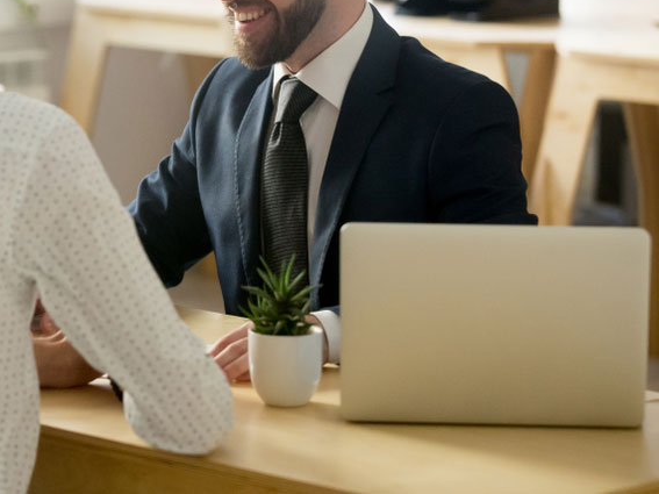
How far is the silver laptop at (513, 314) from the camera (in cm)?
268.7
